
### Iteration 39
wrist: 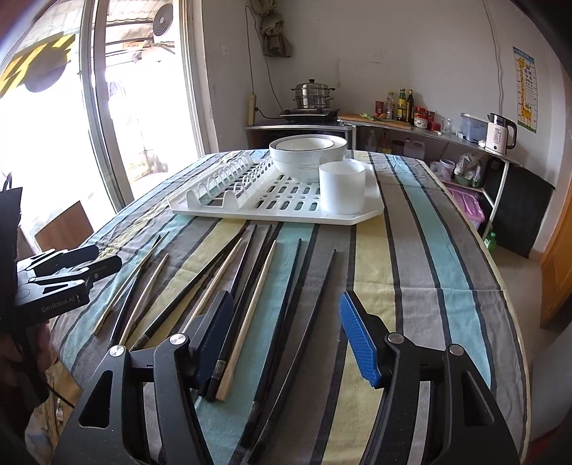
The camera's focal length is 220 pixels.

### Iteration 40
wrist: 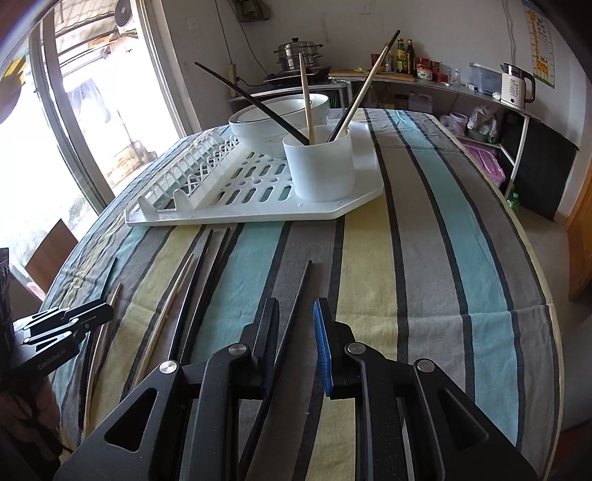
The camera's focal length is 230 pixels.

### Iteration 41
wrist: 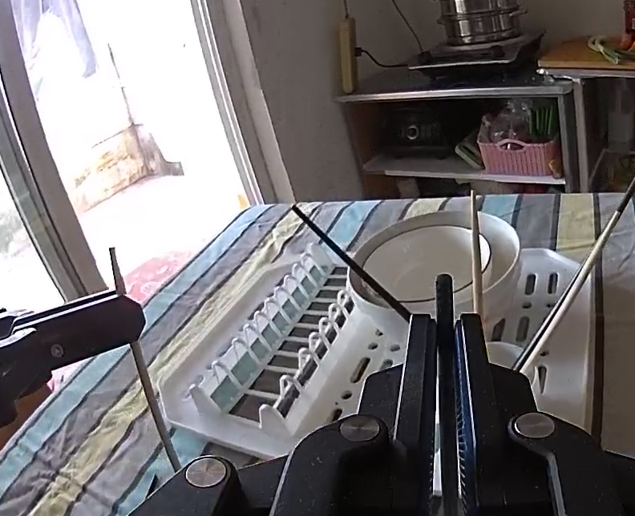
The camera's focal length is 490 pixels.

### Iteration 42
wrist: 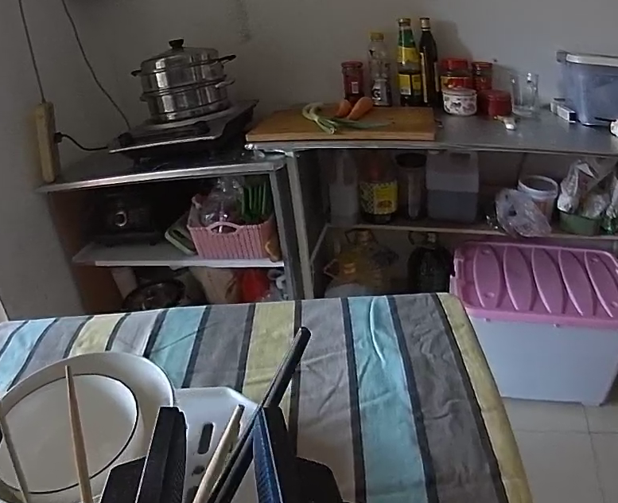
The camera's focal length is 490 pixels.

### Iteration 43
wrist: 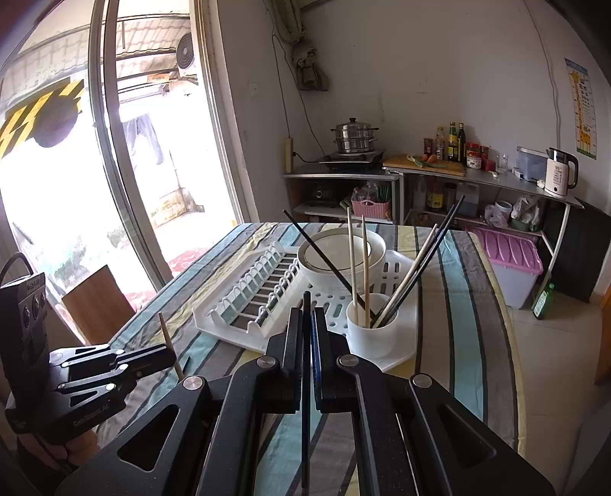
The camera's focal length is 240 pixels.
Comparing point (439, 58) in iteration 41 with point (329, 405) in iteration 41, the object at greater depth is point (439, 58) in iteration 41.
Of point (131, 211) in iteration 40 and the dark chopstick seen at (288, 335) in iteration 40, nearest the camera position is the dark chopstick seen at (288, 335) in iteration 40.
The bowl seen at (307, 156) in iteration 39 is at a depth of 35 cm.
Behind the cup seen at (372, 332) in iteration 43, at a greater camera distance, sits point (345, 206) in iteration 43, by 113 cm.
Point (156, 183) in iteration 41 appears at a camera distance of 364 cm.
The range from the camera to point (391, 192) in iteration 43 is 124 cm.
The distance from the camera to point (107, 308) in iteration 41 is 18 cm.
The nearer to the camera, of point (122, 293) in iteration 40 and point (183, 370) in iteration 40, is point (183, 370) in iteration 40.
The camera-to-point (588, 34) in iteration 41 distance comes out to 129 cm.
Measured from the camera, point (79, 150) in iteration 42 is 142 cm away.
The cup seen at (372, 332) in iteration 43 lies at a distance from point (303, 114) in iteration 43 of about 164 cm.
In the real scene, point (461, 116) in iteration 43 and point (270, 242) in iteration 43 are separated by 142 cm, point to point.
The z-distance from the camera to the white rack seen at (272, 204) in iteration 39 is 36 cm.
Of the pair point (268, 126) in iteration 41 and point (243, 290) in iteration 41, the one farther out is point (268, 126) in iteration 41.
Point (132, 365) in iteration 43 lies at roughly 13 cm from the camera.
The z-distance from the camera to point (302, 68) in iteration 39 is 136 cm.
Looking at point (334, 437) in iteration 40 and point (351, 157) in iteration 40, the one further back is point (351, 157) in iteration 40.
